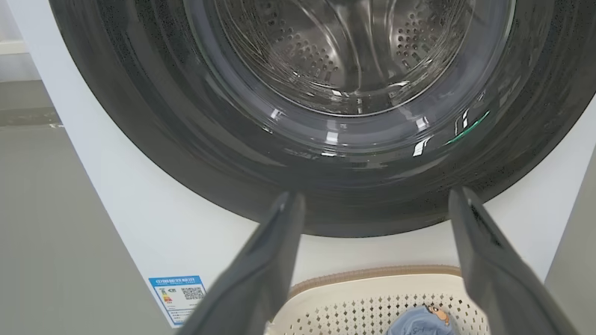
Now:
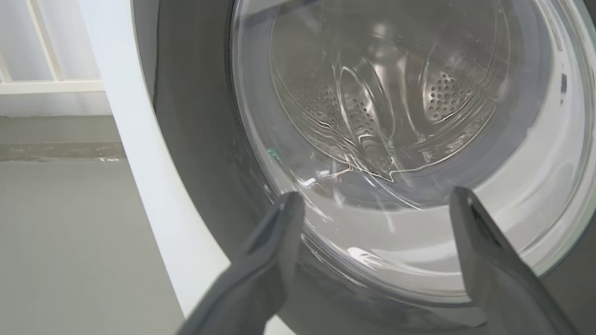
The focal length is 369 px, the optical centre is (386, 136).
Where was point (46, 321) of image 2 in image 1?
[1, 294]
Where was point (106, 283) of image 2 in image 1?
[63, 251]
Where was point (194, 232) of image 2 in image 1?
[142, 189]
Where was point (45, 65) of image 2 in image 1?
out of view
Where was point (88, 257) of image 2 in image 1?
[42, 226]
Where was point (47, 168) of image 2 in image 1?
out of view
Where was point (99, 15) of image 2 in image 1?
out of view
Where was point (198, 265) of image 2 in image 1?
[151, 223]
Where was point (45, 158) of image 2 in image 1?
out of view
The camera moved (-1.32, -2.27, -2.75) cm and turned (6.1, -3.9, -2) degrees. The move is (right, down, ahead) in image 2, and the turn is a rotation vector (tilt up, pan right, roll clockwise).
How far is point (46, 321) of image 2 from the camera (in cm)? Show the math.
In image 1: (1, 294)
Lens distortion: too large to triangulate
Depth by eye ≈ 61.3 cm
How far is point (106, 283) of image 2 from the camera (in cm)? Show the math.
In image 1: (63, 251)
Lens distortion: too large to triangulate
Depth by eye ≈ 69.8 cm
